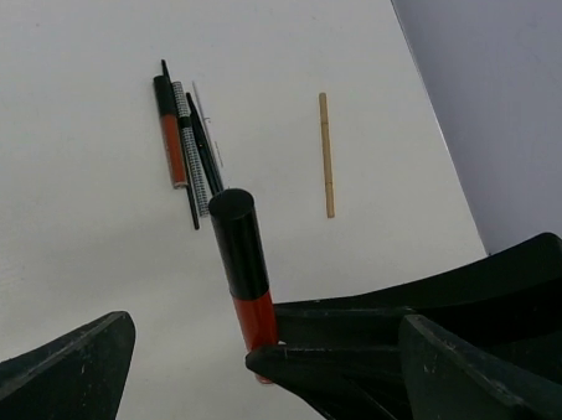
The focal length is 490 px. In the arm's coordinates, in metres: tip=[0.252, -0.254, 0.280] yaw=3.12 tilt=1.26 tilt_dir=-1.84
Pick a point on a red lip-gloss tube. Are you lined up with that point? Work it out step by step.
Red lip-gloss tube: pixel (232, 210)
Going straight down, the gripper lands at: (58, 371)
Error right in the picture ~ -0.021 m (measured parallel to the ground, though from here the point appears right of the landing spot)
Error up in the picture ~ 0.028 m
Picture right, in the arm's axes = (cos(yaw), sin(yaw)) = (cos(3.12), sin(3.12)) = (-1.000, 0.022)
Picture up, in the arm's axes = (-sin(yaw), cos(yaw)) = (-0.022, -1.000)
Move = error right * picture right + error up * picture up = -0.021 * (-1.000, 0.022) + 0.028 * (-0.022, -1.000) = (0.020, -0.028) m
Goal = tip + move = (0.252, -0.254) + (0.020, -0.028) = (0.272, -0.282) m
Distance to move = sqrt(0.020**2 + (-0.028)**2) = 0.034 m
Lined up (within 0.02 m)? 0.034 >= 0.02, so no
